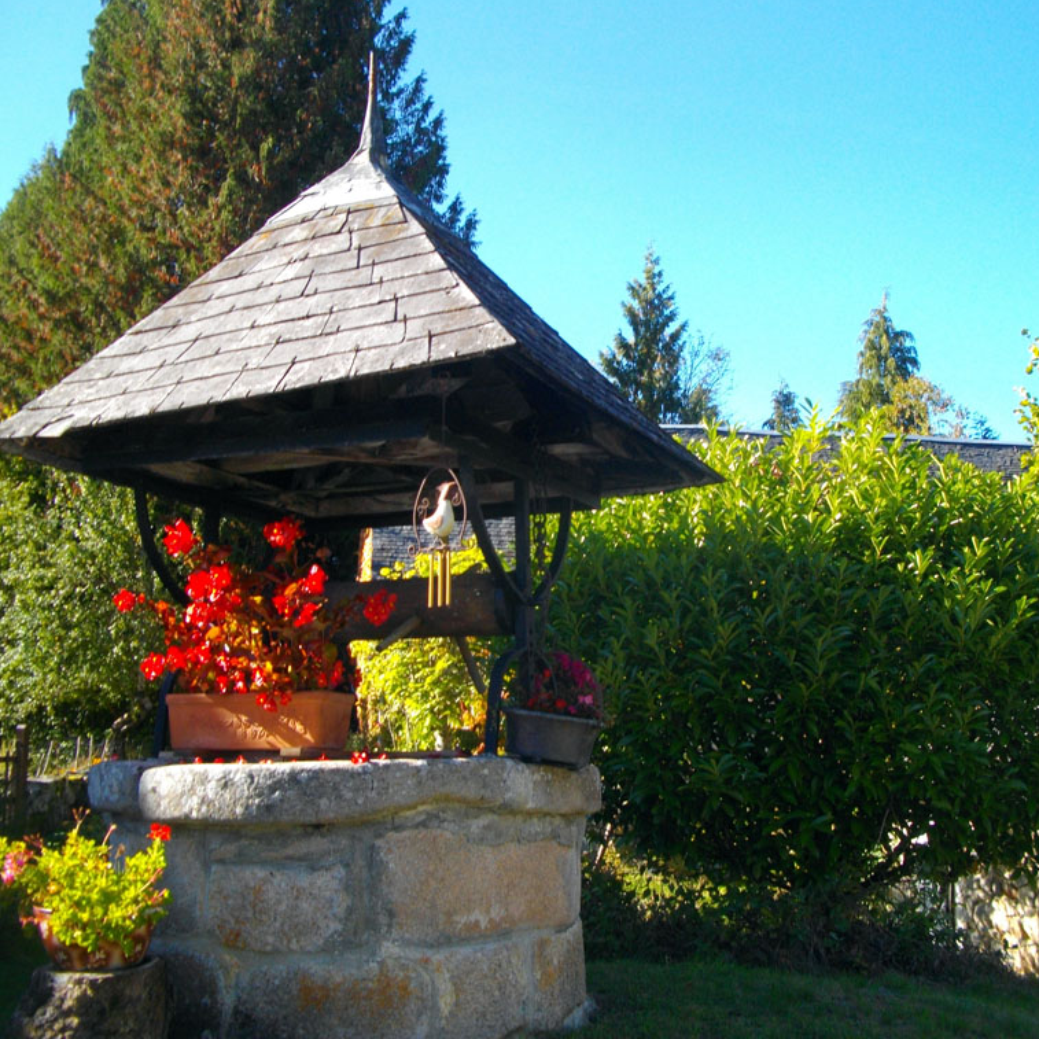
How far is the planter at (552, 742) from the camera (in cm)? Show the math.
Edges: (504, 718), (600, 731)
Real span ≈ 28.1 cm
Apparent span = √((600 - 504)² + (731 - 718)²) = 97 px
Focal length ≈ 1260 px
Distance from the camera = focal length · real span / apparent span = 1260 · 28.1 / 97 = 365.0 cm
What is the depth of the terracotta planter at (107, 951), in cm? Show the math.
Edges: (30, 921), (151, 939)
Real span ≈ 30.4 cm
Apparent span = √((151 - 30)² + (939 - 921)²) = 122 px
Distance from the camera = focal length · real span / apparent span = 1260 · 30.4 / 122 = 314.0 cm
